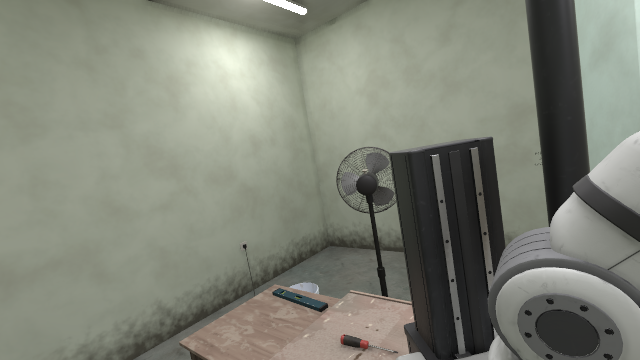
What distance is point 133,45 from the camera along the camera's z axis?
249.4 cm

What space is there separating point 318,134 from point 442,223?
3.690 m

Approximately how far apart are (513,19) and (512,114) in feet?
2.595

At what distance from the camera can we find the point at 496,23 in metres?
2.605

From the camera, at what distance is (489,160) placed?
17.29 inches

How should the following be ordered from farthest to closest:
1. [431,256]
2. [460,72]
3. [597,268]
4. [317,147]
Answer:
[317,147], [460,72], [431,256], [597,268]

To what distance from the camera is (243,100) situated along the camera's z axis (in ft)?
10.865

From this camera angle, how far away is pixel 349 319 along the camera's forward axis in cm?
120.7

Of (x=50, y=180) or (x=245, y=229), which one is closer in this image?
(x=50, y=180)

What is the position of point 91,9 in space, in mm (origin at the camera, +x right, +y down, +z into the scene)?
(-1752, -1308, 2287)

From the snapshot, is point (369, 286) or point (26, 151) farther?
point (369, 286)

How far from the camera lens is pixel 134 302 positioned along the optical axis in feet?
7.741

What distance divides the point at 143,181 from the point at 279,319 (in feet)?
5.714

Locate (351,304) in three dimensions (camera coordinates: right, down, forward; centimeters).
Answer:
(13.9, 55.1, 132.0)

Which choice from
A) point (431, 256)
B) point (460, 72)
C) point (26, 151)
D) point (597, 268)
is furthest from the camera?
point (460, 72)

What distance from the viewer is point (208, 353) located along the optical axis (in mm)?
1311

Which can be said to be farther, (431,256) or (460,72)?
(460,72)

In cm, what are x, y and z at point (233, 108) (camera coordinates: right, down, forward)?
(-92.9, -76.8, 320.3)

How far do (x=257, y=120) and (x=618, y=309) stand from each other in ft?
11.304

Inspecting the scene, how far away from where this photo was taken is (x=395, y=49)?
3196 mm

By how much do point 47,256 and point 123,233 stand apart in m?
0.454

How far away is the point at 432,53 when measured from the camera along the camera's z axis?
9.753ft

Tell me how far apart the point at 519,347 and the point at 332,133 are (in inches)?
146.34
